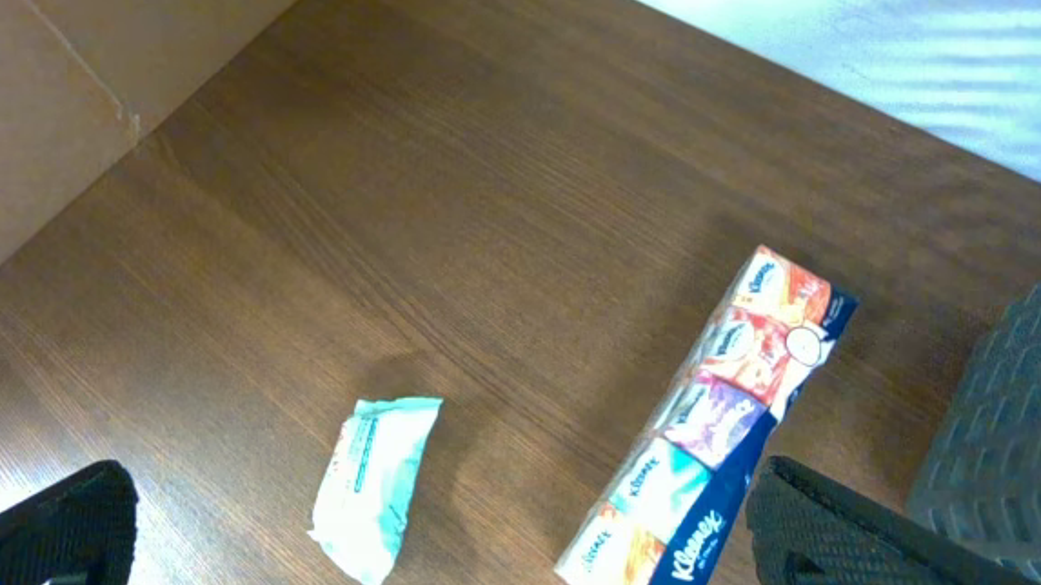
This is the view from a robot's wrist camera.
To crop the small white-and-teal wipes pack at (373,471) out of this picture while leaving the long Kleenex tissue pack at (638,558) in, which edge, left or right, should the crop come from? left
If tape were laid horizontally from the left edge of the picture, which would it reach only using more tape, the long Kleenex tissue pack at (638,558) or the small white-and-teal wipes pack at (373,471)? the long Kleenex tissue pack
